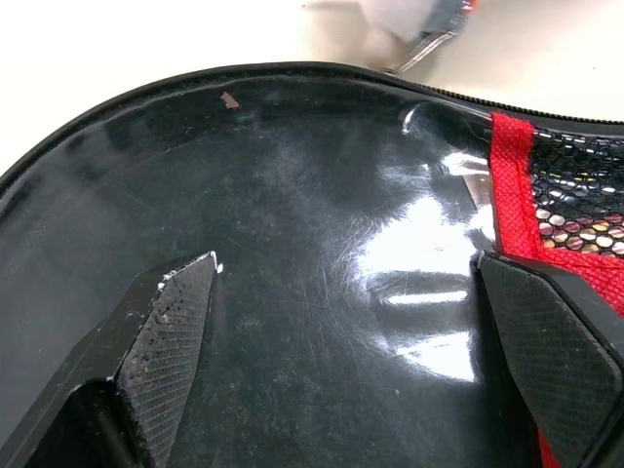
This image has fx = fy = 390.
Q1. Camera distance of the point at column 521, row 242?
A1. I'd estimate 4.0 inches.

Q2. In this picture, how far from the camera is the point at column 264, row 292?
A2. Around 4.2 inches.

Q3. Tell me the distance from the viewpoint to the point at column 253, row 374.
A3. It's about 3.8 inches away.

